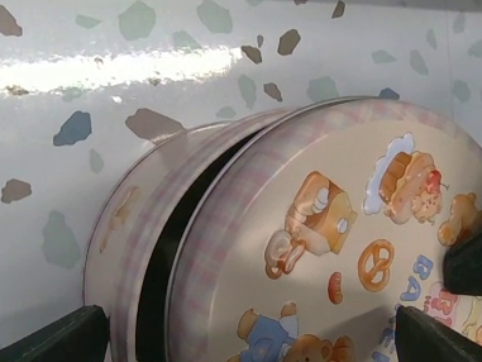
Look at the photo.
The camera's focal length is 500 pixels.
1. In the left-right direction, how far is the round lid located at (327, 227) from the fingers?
Close to 0.9 in right.
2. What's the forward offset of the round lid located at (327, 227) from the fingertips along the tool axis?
Approx. 0.5 in.
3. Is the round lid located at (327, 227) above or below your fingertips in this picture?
The round lid located at (327, 227) appears above the fingertips in the picture.
